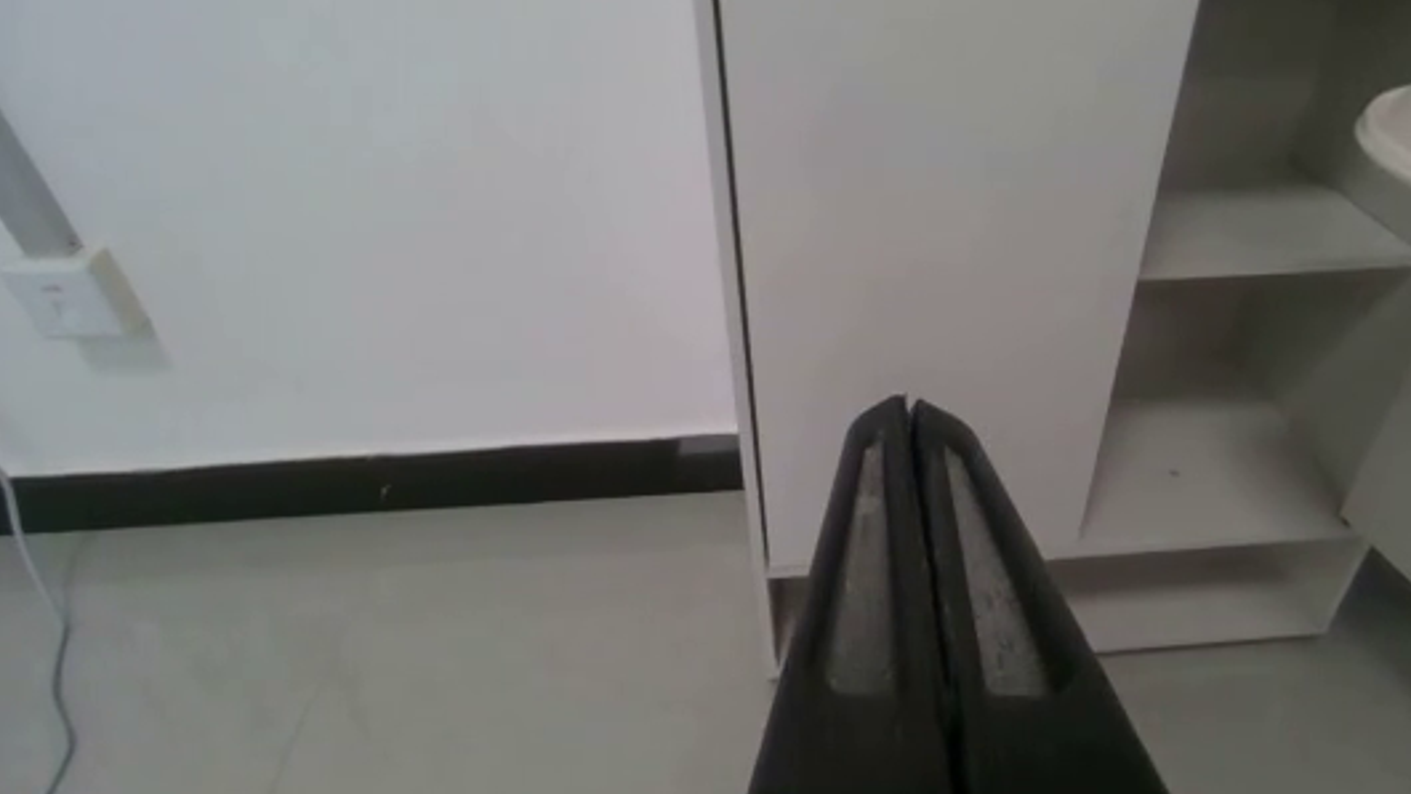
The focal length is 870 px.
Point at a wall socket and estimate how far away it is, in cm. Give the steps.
Location: (75, 297)
Endpoints: (69, 257), (81, 336)
Apparent span = sqrt((81 - 69)**2 + (336 - 257)**2) = 80 px
Actual span ~ 6.1 cm
Distance from the camera = focal length * actual span / apparent span = 870 * 6.1 / 80 = 66.3 cm
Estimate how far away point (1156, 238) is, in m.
0.55
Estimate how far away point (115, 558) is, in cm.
75.4
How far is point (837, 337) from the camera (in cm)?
47.3
